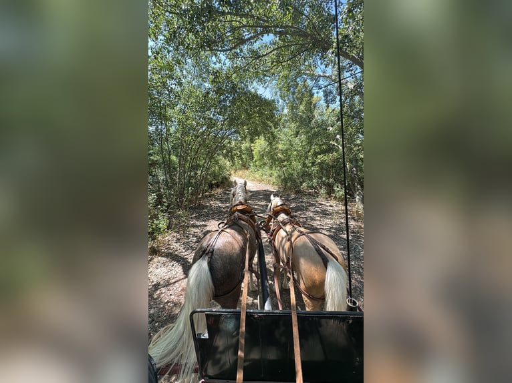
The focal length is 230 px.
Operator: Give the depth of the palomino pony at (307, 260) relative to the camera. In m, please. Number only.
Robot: 2.6
